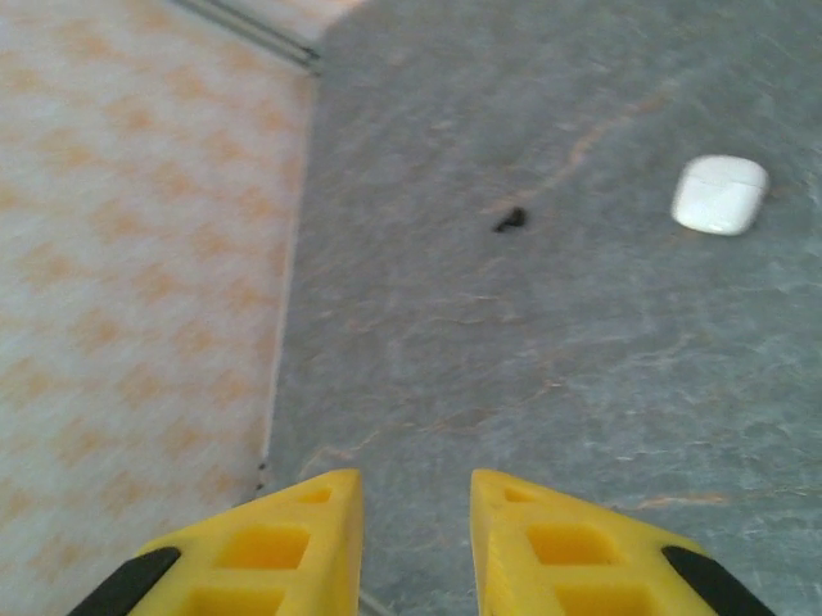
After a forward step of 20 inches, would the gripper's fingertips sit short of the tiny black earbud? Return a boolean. false
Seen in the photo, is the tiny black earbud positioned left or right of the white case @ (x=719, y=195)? left
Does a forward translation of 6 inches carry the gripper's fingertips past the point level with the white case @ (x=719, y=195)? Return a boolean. false
